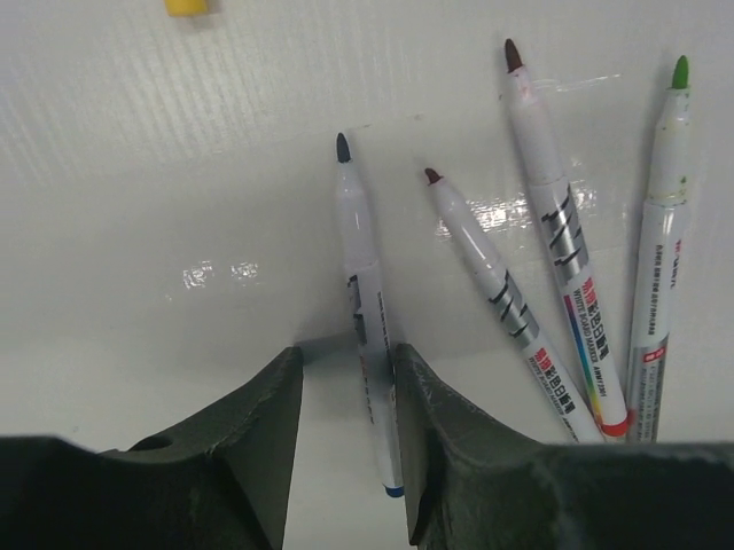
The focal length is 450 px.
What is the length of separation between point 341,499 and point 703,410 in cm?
14.3

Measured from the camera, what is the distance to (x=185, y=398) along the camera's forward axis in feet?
0.52

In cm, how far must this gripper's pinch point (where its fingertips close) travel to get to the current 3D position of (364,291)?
2.6

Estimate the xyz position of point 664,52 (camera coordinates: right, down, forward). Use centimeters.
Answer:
(7.1, -5.5, 10.7)

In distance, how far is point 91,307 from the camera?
140 millimetres

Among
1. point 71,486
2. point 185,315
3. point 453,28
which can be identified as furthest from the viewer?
point 185,315

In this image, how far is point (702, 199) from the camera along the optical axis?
12.5 cm

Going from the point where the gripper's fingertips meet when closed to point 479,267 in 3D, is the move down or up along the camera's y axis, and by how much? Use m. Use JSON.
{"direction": "up", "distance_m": 0.028}

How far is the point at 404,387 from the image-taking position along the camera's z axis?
0.369 ft

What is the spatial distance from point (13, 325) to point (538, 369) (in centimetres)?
17.1

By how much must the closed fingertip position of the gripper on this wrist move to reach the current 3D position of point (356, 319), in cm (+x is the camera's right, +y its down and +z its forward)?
(0.3, -1.2, -1.0)

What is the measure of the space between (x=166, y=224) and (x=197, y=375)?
0.06m

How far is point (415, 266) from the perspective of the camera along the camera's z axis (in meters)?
0.13

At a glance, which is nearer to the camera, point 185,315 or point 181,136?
point 181,136

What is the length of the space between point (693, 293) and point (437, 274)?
0.268 feet

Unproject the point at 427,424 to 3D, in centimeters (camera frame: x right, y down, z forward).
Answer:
(1.0, 2.7, 8.1)

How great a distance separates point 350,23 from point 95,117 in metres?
0.07

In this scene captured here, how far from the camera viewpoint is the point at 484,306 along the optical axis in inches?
5.52

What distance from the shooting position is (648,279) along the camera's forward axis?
0.13m

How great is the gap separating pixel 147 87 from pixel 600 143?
0.386 ft

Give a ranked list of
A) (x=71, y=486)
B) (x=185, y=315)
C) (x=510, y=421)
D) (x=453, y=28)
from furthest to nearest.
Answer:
(x=510, y=421) → (x=185, y=315) → (x=453, y=28) → (x=71, y=486)

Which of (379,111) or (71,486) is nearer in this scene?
(71,486)

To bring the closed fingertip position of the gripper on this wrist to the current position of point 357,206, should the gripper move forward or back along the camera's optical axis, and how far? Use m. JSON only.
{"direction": "back", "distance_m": 0.023}

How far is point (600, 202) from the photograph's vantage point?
125 mm

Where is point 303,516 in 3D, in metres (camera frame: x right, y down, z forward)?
(-0.030, 0.101, 0.189)

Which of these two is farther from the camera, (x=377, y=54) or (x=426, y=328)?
(x=426, y=328)

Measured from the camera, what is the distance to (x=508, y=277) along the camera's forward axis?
13.0 cm
